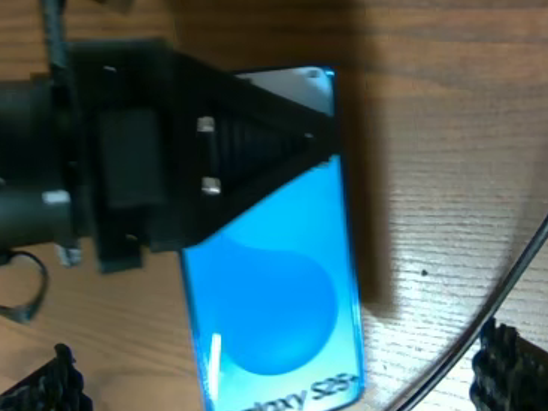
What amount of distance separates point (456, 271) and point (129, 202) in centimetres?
16.9

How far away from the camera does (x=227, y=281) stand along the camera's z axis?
0.652 ft

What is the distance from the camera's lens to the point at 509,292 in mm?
231

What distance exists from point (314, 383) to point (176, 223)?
107 millimetres

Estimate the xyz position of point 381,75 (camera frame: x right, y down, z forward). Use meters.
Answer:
(0.052, -0.062, 0.234)

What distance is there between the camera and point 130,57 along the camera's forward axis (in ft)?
0.456

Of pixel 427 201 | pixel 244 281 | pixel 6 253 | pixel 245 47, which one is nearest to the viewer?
pixel 6 253

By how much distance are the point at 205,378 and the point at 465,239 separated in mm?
137

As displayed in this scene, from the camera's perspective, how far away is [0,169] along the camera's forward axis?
0.465 feet

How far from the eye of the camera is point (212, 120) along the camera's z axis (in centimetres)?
16.9

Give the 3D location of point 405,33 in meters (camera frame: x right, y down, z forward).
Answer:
(0.061, -0.079, 0.226)

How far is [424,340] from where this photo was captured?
0.255 metres

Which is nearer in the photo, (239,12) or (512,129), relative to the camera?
(512,129)

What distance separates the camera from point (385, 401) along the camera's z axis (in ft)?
0.892

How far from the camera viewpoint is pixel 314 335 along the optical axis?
0.213m

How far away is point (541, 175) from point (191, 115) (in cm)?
15.6

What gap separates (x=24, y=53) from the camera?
32.9 cm

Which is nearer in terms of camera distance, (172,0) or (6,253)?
(6,253)

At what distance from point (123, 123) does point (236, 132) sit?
49 millimetres

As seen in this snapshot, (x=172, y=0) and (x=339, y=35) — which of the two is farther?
(x=172, y=0)

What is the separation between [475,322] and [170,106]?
184 mm

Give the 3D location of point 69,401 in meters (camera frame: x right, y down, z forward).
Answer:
(-0.038, 0.037, 0.089)

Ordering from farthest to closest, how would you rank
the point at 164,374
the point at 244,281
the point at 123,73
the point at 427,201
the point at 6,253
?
the point at 164,374
the point at 427,201
the point at 244,281
the point at 6,253
the point at 123,73
